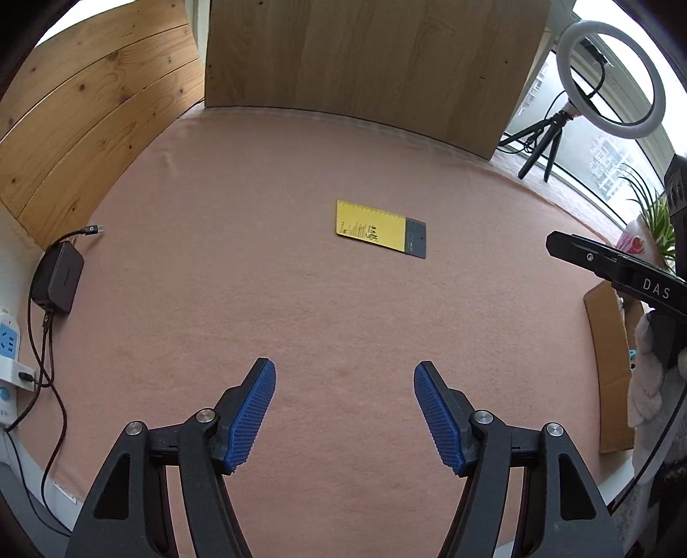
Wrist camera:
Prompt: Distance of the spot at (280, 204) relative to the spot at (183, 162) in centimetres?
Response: 16.2

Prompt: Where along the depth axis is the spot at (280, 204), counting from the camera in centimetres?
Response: 25.1

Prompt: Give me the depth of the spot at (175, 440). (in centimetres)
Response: 6.3

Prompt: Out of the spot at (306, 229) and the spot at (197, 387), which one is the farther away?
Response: spot at (306, 229)

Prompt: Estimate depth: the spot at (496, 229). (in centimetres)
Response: 30.2

